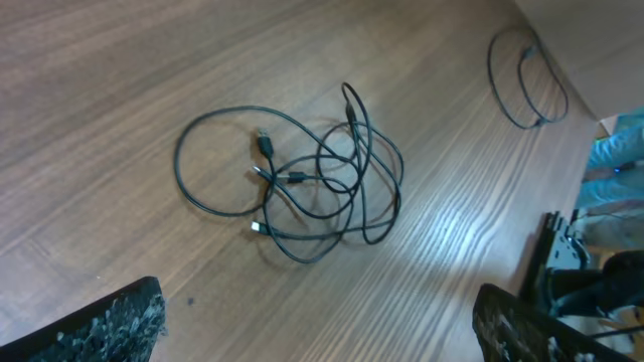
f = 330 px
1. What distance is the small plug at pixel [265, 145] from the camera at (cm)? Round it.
33 cm
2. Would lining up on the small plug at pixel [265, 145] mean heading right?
No
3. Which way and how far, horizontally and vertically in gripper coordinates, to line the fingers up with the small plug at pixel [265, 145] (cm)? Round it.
Left by 6 cm, then down by 4 cm
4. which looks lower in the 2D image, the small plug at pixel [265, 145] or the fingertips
The fingertips
